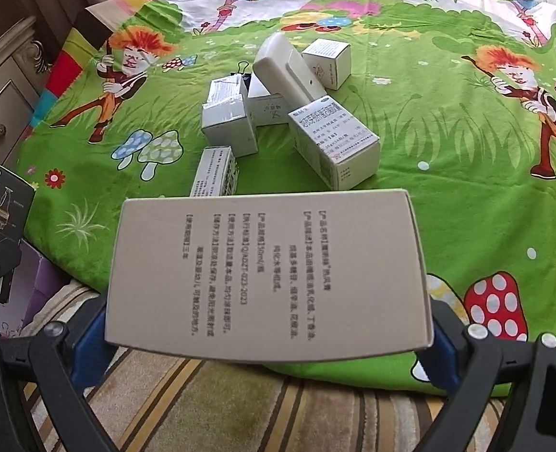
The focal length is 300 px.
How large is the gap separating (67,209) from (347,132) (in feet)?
0.98

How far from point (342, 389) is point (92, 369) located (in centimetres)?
13.8

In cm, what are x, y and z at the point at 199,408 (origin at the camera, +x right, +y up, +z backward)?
(-4.1, -10.3, -13.8)

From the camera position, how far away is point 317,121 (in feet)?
0.69

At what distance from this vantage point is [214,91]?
25.8cm

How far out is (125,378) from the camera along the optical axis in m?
0.15

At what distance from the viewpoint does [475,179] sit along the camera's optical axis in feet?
0.68

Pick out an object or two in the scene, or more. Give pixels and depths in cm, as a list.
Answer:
- beige carton (267, 274): 8.1 cm
- green cartoon cloth (454, 152): 22.2 cm
- medicine box (334, 142): 19.8 cm
- striped rug (262, 421): 13.4 cm
- cream-coloured case (286, 73): 22.8 cm

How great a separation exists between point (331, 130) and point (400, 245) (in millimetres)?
144

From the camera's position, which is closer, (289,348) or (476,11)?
(289,348)

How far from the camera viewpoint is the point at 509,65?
268 mm

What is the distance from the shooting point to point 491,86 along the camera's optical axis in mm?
254

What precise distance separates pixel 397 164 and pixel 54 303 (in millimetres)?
324

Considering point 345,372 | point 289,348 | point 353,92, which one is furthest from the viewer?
point 353,92

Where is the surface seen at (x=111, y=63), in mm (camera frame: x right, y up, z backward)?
(-282, 264, -382)

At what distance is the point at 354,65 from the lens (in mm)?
307

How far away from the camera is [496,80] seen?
0.26 metres

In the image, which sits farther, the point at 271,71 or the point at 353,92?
the point at 353,92
